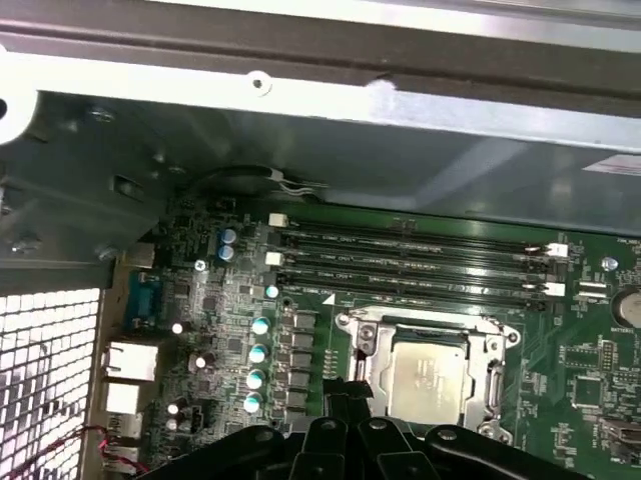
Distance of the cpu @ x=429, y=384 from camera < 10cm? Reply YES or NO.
NO
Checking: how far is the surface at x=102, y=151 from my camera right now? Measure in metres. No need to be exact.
0.12m.
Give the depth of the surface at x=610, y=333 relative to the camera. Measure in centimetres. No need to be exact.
I'd estimate 22cm.
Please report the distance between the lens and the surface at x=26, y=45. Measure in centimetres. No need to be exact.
Somewhere near 8cm.
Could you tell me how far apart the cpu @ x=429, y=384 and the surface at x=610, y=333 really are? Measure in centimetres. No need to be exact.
About 11cm.
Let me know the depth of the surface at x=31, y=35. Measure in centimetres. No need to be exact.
Close to 8cm.
